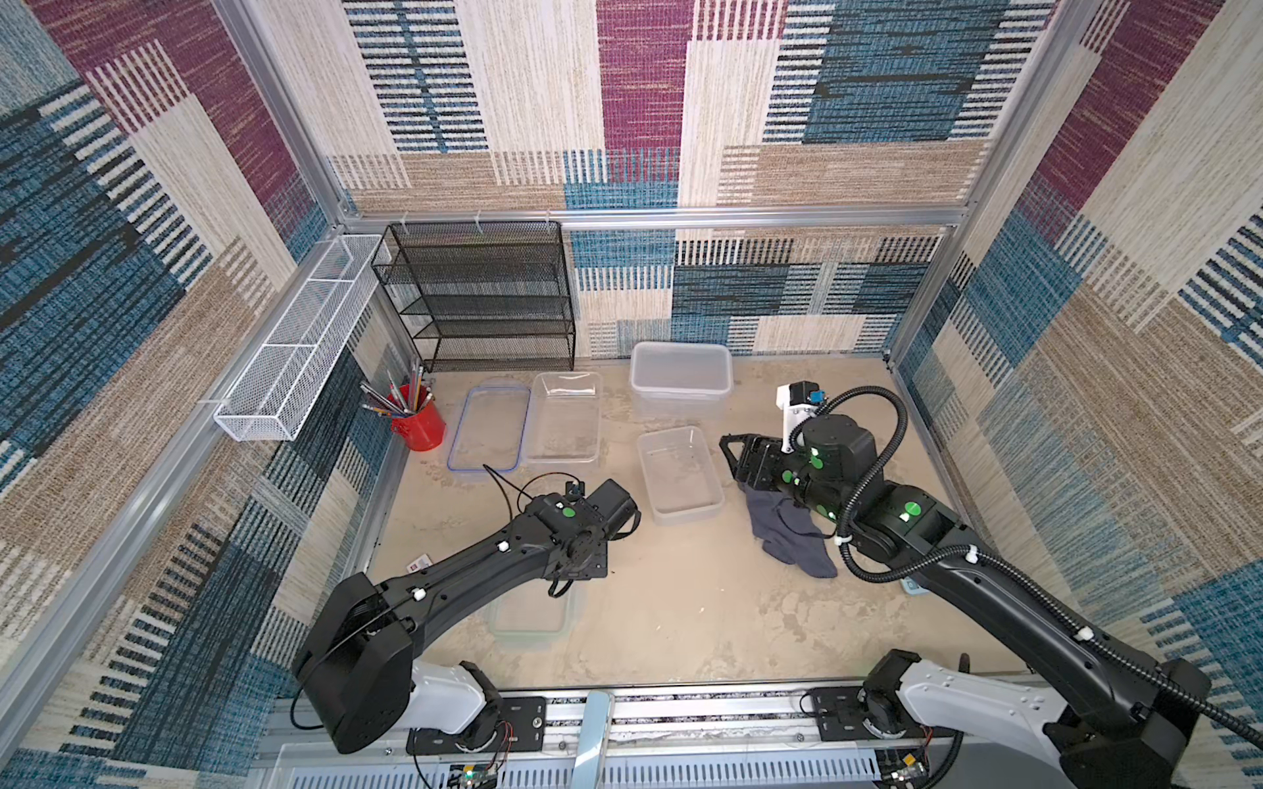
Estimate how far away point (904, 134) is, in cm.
85.6
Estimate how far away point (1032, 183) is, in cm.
82.6
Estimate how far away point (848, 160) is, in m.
0.89
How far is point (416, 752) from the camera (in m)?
0.72
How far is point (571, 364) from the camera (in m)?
1.11
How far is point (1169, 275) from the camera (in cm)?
61.2
